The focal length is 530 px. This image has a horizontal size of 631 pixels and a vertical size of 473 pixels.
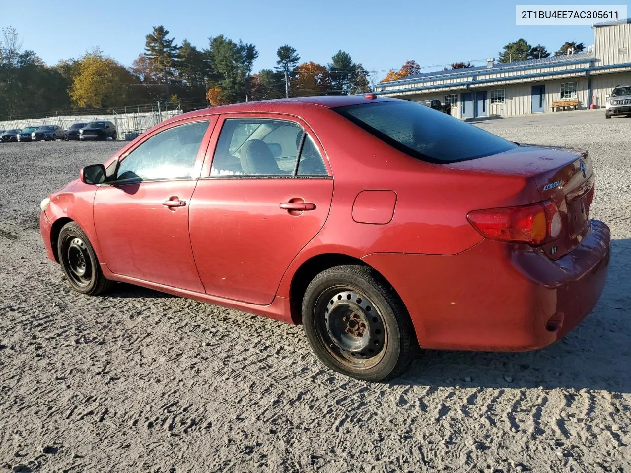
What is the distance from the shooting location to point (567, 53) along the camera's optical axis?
186 ft

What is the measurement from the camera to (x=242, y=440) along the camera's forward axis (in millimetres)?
2602

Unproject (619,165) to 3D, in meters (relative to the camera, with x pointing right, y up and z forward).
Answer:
(5.83, 1.37, 10.20)

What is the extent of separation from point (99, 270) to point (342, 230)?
108 inches

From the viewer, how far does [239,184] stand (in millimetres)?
3504

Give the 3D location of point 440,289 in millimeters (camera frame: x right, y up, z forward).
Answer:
(630, -266, 2672)

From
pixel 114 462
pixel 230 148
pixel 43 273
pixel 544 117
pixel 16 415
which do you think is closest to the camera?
pixel 114 462

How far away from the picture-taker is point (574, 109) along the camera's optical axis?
45.5 m

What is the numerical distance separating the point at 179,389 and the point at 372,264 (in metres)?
1.36

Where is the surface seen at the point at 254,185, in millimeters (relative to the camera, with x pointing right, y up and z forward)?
(-395, 331, 3420)

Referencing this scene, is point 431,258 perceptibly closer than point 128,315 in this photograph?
Yes

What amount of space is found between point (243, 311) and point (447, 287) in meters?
1.55

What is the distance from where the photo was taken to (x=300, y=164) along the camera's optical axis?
325 centimetres

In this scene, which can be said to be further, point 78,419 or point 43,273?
point 43,273

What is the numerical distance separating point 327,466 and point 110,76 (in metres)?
84.1

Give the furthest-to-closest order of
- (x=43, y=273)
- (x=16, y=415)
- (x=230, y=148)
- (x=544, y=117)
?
(x=544, y=117), (x=43, y=273), (x=230, y=148), (x=16, y=415)

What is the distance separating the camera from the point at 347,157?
9.92 feet

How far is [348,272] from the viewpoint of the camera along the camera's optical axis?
2.94 m

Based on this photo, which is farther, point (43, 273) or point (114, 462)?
point (43, 273)

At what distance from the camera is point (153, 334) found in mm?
3930

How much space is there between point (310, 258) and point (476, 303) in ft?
3.18

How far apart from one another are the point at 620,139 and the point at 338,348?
15326mm

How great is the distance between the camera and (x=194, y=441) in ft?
8.57
